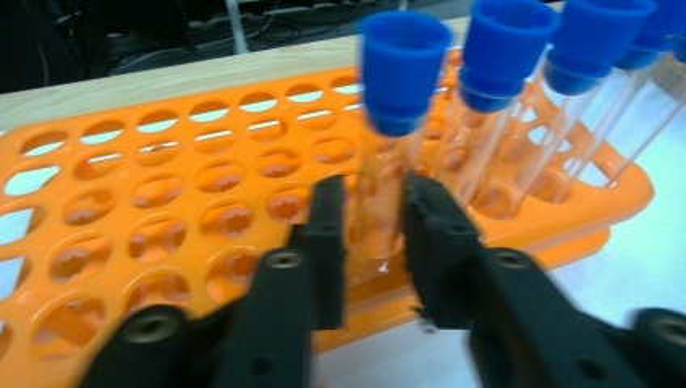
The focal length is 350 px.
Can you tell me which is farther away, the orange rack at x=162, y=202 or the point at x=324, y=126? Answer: the point at x=324, y=126
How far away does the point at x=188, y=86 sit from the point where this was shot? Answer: 304 millimetres
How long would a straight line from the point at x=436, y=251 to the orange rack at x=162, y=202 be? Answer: 105 millimetres
